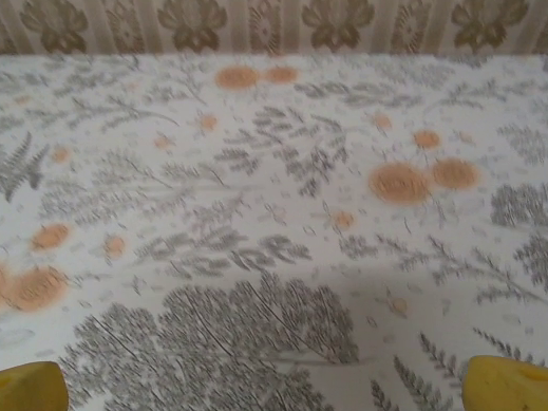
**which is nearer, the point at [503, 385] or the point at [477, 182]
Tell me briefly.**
the point at [503, 385]

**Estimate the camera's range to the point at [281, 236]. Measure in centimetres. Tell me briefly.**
Somewhere near 26.1 centimetres.

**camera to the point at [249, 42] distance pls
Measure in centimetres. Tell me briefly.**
Approximately 42.2 centimetres.

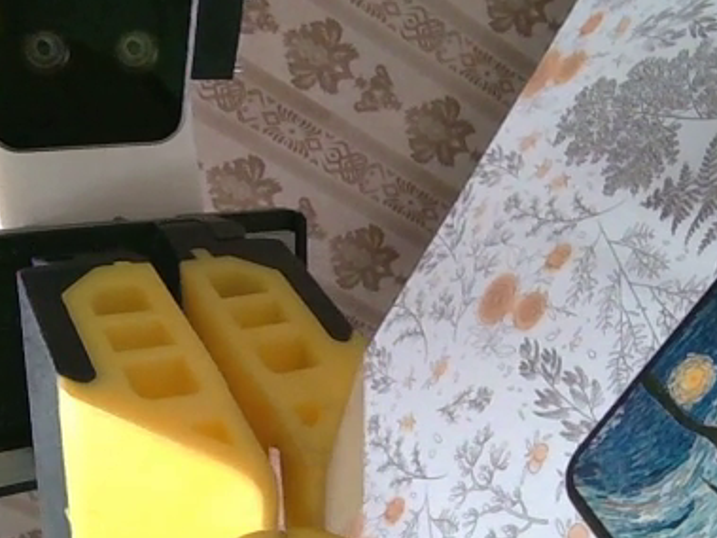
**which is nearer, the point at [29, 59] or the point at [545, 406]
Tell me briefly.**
the point at [29, 59]

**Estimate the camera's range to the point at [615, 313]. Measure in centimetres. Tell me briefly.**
Somewhere near 42.4 centimetres.

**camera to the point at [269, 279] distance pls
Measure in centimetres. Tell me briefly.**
Approximately 14.8 centimetres.

